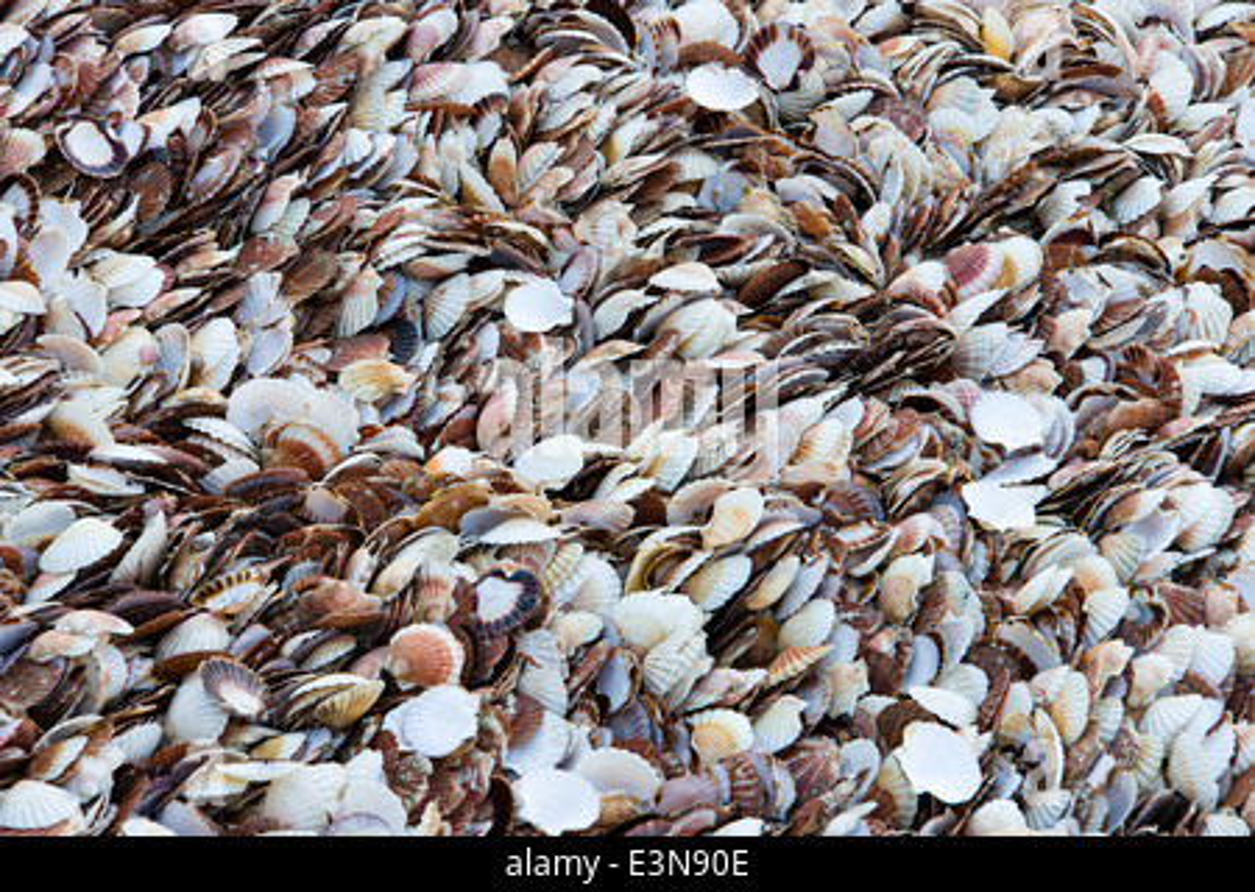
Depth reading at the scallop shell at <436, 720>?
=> About 2.49 m
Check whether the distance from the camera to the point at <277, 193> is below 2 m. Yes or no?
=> No
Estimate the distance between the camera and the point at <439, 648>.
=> About 2.54 m
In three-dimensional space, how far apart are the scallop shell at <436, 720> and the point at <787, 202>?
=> About 1.11 m
